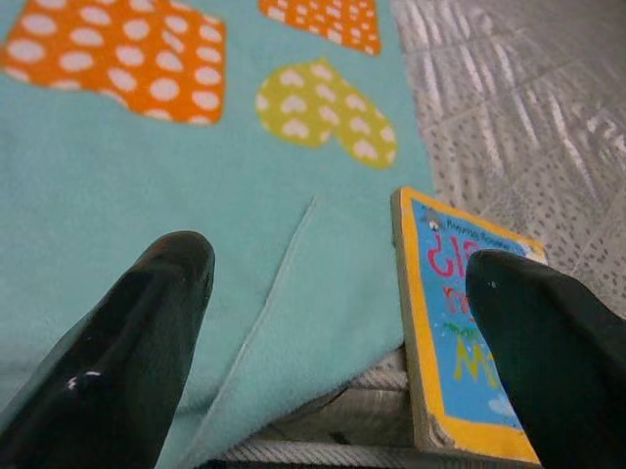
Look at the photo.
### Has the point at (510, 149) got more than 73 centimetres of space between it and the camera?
No.

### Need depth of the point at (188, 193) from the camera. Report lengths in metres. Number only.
0.223

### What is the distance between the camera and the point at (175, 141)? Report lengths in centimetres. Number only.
24.2

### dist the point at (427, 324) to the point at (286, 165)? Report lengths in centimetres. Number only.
13.8

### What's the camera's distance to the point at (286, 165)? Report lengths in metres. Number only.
0.273

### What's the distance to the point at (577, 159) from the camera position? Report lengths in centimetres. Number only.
49.2

